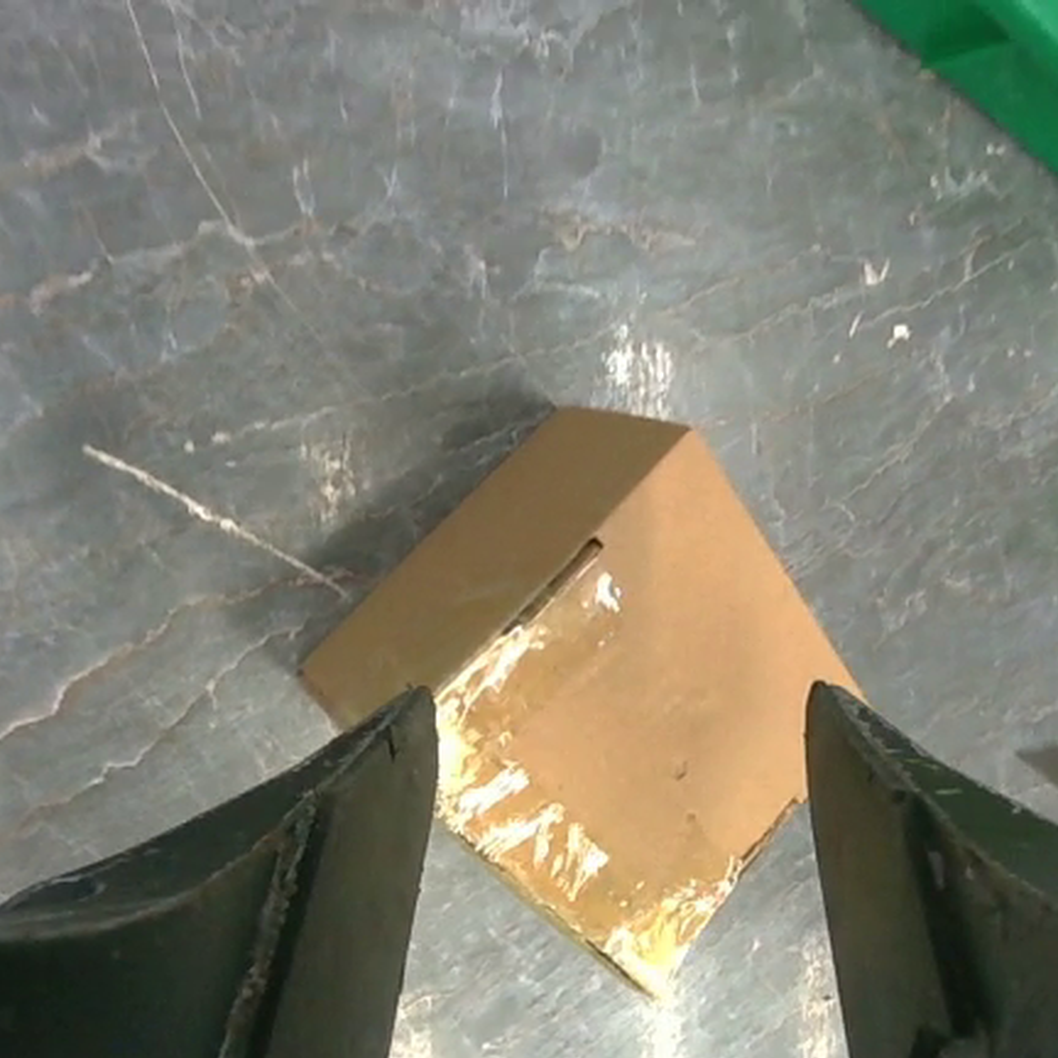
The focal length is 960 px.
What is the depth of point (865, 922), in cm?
11.1
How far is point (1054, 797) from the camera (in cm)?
47.1
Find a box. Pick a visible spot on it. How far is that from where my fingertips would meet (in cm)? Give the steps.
Where the fingertips would meet: at (617, 716), depth ≈ 14.9 cm
Box: at (620, 650), depth ≈ 22.2 cm
Ahead = object depth − fingertip depth = 22.2 − 14.9 = 7.3 cm
Right of the fingertips ≈ 0.0 cm
Down from the fingertips ≈ -0.6 cm
Straight-line distance = √(ahead² + right² + down²) = √(7.3² + 0.0² + (-0.6)²) = 7.3 cm
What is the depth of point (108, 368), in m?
0.205
